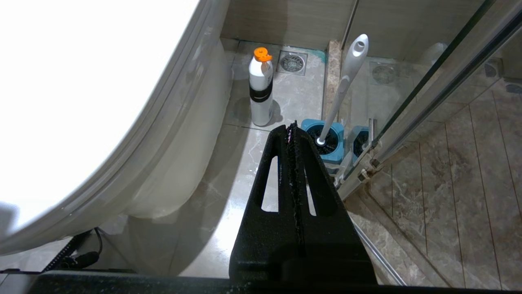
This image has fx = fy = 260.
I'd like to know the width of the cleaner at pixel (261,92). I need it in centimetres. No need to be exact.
6cm.
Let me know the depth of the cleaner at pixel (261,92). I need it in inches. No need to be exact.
26in.
